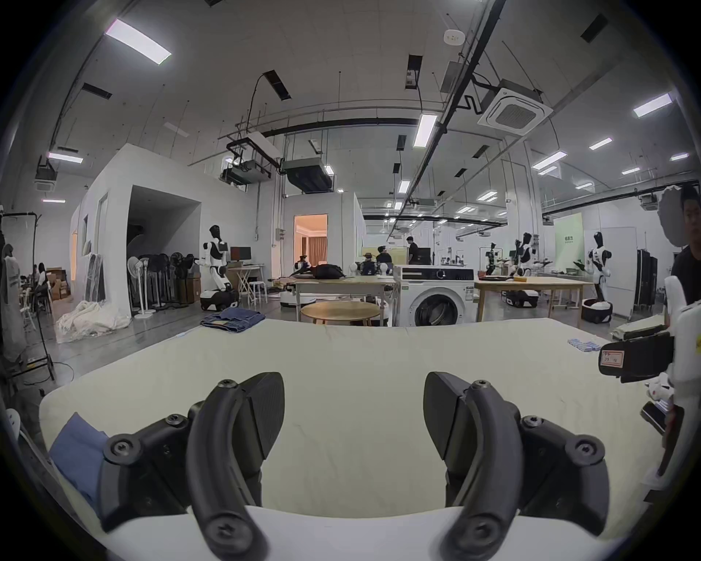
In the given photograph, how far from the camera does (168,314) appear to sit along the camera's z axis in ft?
9.274

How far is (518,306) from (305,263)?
431.6 cm

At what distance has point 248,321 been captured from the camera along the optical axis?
909 millimetres

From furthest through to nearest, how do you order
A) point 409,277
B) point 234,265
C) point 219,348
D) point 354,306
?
point 234,265
point 354,306
point 409,277
point 219,348

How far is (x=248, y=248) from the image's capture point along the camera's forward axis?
5.344 m

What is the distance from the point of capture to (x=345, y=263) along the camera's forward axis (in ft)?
21.211

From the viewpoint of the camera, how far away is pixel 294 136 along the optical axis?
215.15 inches

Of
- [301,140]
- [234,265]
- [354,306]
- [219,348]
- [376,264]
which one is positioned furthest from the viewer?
[301,140]

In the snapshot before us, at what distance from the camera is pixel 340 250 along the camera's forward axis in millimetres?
6448

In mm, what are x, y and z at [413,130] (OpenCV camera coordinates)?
(2046, -4953, 5481)

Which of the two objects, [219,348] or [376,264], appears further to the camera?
[376,264]

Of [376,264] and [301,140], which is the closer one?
[376,264]

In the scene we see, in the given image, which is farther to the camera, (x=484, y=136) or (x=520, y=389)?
(x=484, y=136)

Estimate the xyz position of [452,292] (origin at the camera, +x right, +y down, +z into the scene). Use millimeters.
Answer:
(755, 84, 1433)

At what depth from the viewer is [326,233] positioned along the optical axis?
659.6 centimetres

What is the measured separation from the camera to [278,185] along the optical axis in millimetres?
5942

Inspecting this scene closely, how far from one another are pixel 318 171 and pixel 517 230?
20.430 feet

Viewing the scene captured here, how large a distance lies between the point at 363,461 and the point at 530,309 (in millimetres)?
4813

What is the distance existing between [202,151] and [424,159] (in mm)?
6963

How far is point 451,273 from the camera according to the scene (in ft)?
4.654

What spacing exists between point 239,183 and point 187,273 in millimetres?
3320

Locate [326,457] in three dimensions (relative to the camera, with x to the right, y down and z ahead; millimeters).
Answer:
(-40, 288, 258)

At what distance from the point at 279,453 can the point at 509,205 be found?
7881 millimetres
